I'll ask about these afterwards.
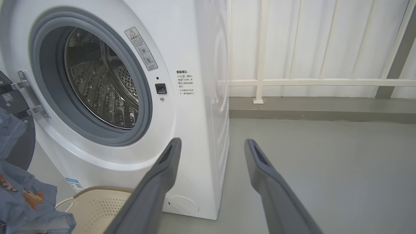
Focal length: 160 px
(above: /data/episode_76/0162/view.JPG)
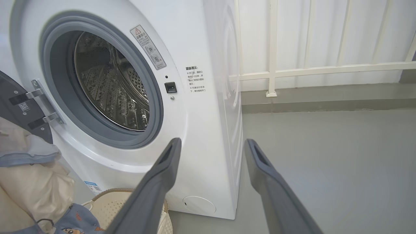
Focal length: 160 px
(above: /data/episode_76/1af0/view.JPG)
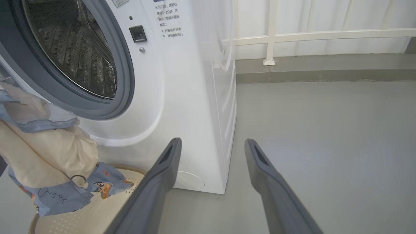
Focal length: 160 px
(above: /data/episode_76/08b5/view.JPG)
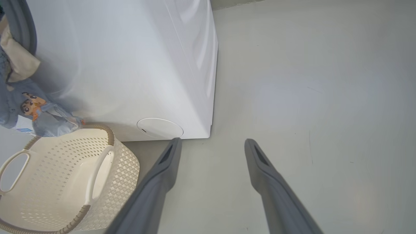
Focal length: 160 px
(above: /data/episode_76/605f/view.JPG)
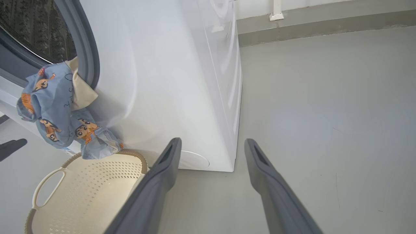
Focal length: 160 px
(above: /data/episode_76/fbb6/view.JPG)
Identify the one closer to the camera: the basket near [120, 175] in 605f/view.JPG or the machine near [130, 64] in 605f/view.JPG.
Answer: the machine
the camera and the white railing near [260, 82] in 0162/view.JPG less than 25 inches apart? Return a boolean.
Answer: false
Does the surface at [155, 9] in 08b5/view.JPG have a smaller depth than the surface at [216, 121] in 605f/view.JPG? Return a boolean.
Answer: true
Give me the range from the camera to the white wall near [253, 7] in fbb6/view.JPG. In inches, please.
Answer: about 33.1 inches
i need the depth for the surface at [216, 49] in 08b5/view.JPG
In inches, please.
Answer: about 11.3 inches
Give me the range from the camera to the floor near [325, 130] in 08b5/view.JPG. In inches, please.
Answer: about 23.4 inches
